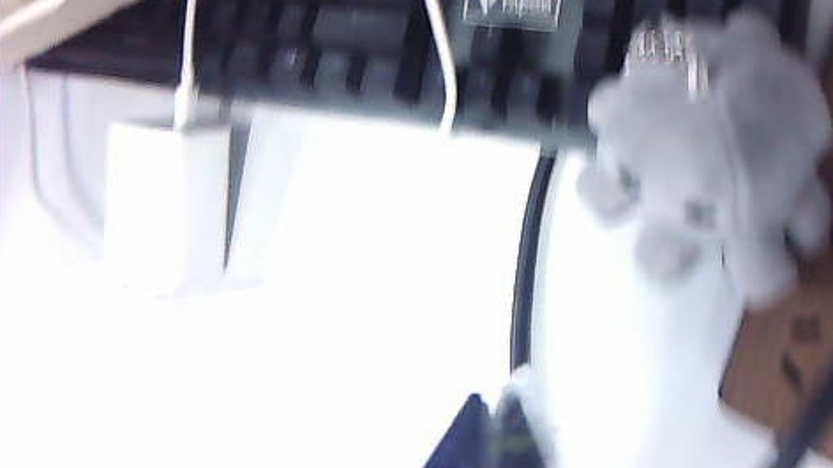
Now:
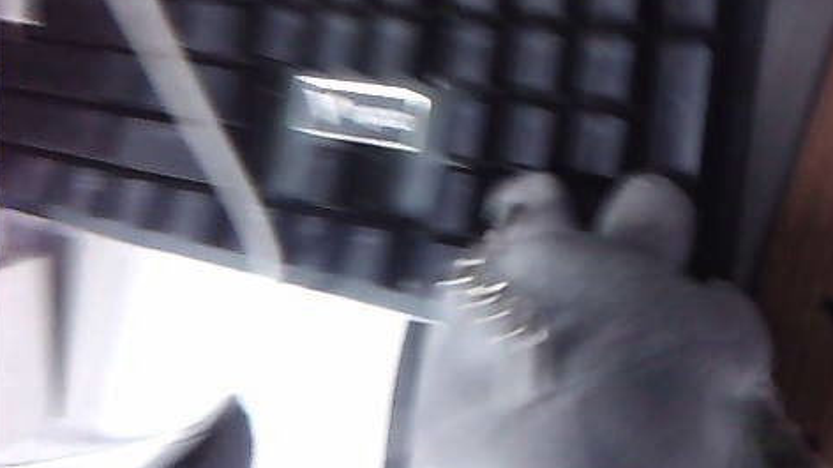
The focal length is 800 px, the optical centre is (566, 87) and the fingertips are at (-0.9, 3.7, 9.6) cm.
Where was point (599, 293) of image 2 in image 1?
[735, 44]
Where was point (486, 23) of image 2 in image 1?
out of view
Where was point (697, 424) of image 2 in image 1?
[802, 116]
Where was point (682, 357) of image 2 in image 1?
[788, 80]
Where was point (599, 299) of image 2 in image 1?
[735, 46]
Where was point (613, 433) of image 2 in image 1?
[753, 108]
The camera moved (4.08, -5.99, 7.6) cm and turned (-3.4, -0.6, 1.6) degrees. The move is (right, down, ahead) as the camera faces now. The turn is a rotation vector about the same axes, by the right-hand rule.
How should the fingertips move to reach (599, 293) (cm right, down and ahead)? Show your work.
Match in image 1: (735, 44)
Lens distortion: small
Corrected for the turn = (735, 44) rotated by (3.4, 0.6, -1.6) degrees = (743, -9)
Parallax in y = -9 - 293 = -302 px
Pixels from centre = -9 - 87 = -96 px
Depth = (focal length * move down - pixels from centre * move ahead) / parallax = (800 * (-5.99) - (-96) * 7.6) / (-302) = (-4792 - (-729.6)) / (-302) = -4062.4 / (-302) = 13.5 cm
Right of the camera = (x - centre x) * depth / focal length = (599 - 566) * 13.5 / 800 = 0.6 cm
Down from the camera = (y - centre y) * depth / focal length = (293 - 87) * 13.5 / 800 = 3.5 cm
From the fingertips = (right, down, depth) - fingertips = (0.6, 3.5, 13.5) - (-0.9, 3.7, 9.6) = (1.5, -0.2, 3.9) cm
Between the fingers? no
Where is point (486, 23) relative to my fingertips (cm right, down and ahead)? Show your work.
Match in image 1: out of view, so can't triangulate
Estimated depth ~ 20.7 cm
Right of the camera = (x - centre x) * depth / focal length = (486 - 566) * 20.7 / 800 = -2.1 cm
Down from the camera = (y - centre y) * depth / focal length = (23 - 87) * 20.7 / 800 = -1.7 cm
From the fingertips = (right, down, depth) - fingertips = (-2.1, -1.7, 20.7) - (-0.9, 3.7, 9.6) = (-1.2, -5.4, 11.1) cm
Between the fingers? no
